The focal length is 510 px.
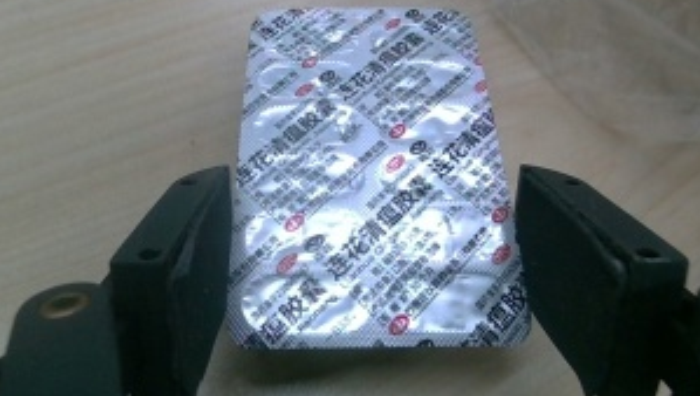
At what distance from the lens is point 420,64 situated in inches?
4.64

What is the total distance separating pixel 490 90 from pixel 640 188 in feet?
0.159

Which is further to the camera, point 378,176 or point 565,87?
point 565,87

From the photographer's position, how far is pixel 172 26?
155 millimetres

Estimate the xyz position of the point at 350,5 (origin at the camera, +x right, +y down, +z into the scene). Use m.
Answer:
(0.000, -0.064, 0.166)

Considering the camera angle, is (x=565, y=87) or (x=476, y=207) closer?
(x=476, y=207)

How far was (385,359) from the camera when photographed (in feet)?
0.375

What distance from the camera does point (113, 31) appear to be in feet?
0.498

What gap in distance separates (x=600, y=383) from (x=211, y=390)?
7.4 centimetres

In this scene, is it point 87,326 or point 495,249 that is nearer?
point 87,326

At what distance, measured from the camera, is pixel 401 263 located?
0.093 metres

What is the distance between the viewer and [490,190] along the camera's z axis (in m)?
0.099

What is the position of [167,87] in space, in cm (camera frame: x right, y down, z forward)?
(-5.3, -3.2, 14.4)

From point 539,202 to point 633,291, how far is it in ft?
0.077

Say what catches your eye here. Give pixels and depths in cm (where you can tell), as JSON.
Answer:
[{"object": "silver foil blister pack", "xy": [368, 183], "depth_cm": 9.9}, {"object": "clear plastic bag", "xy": [649, 19]}]

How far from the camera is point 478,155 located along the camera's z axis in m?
0.102

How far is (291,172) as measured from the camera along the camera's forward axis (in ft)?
0.326
